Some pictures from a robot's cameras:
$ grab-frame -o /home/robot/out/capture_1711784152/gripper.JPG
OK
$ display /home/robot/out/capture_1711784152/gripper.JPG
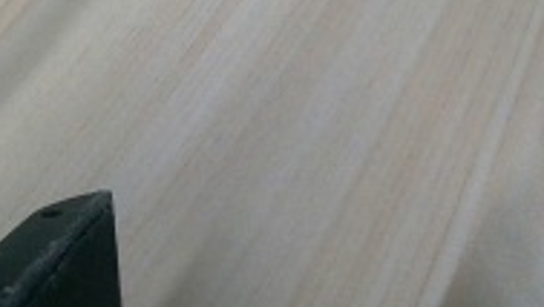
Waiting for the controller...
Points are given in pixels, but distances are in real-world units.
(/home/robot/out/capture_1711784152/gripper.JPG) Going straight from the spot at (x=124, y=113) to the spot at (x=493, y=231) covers 0.080 meters.
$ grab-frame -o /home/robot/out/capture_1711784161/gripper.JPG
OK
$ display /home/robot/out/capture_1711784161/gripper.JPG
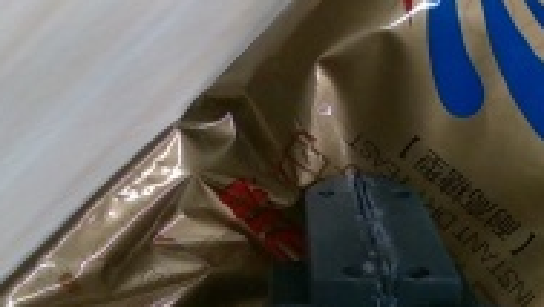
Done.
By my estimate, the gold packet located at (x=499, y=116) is 0.088 meters from the camera.
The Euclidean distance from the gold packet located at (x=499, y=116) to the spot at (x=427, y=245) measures 0.023 meters.
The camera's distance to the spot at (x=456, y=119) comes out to 0.090 meters.
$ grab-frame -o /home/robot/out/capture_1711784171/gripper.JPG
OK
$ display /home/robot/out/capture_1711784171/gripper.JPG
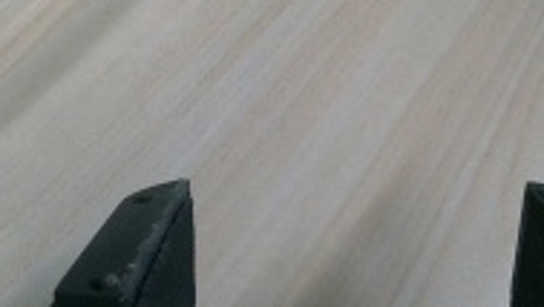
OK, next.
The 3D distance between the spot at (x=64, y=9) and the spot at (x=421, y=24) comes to 0.093 meters.
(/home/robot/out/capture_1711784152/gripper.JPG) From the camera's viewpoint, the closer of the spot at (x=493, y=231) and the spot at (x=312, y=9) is the spot at (x=493, y=231).
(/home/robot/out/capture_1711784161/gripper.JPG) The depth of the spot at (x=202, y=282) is 0.095 meters.
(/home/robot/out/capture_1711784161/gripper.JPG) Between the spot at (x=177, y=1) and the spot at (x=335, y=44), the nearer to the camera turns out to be the spot at (x=335, y=44).
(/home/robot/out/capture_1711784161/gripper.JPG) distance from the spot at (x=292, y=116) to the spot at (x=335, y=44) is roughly 0.012 meters
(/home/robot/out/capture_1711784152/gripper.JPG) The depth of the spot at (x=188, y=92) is 0.136 meters.
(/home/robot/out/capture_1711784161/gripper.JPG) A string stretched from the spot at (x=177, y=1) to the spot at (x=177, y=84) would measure 0.019 meters.
